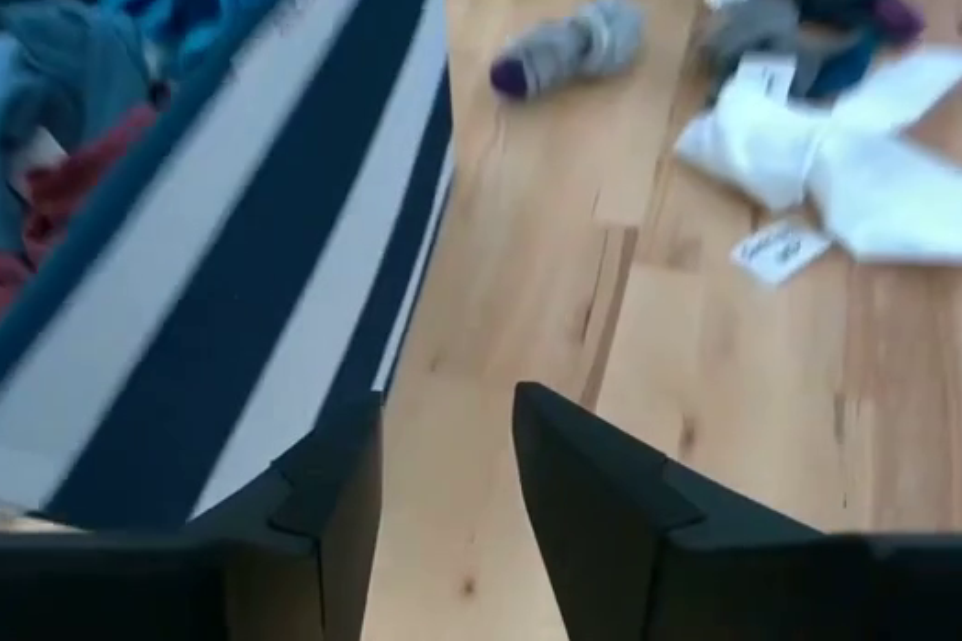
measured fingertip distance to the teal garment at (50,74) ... 10.8 inches
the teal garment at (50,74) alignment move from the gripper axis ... left 6.8 inches, then up 2.7 inches
